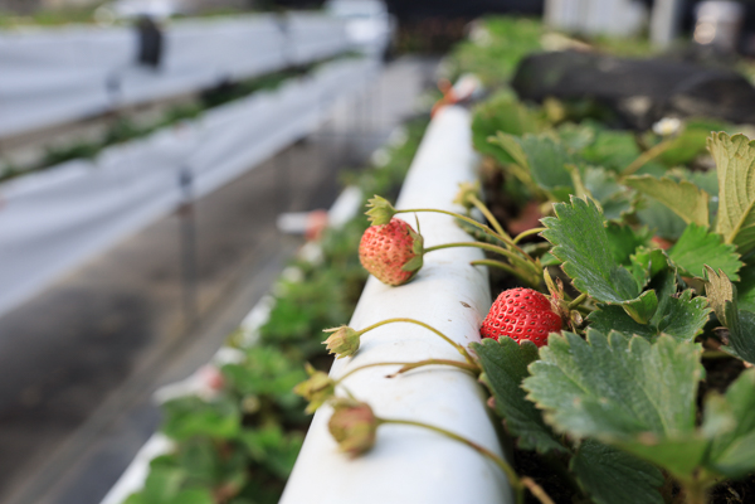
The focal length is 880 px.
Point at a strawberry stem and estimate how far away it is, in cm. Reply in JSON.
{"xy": [412, 367], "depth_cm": 28.9}
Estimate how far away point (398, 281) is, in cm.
36.8
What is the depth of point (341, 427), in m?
0.260
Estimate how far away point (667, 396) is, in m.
0.262
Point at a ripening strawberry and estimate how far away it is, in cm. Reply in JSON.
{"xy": [521, 316], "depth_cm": 32.2}
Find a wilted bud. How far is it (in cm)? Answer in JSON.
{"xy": [354, 426], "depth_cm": 25.6}
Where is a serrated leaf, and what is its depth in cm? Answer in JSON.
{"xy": [623, 395], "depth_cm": 26.9}
